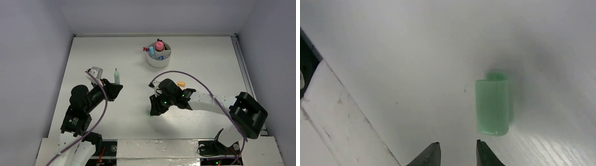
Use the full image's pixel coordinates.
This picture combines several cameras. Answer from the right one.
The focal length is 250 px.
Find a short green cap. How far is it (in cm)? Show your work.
Pixel: (492, 107)
Endpoints: (492, 71), (495, 135)
Span in the image = √((495 - 492)² + (135 - 71)²) = 64 px
Physical span ≈ 4.6 cm
Depth = focal length × physical span / span in the image = 250 × 4.6 / 64 = 18.0 cm
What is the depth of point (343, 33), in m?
0.249
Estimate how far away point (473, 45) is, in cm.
18.2
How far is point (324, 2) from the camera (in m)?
0.252
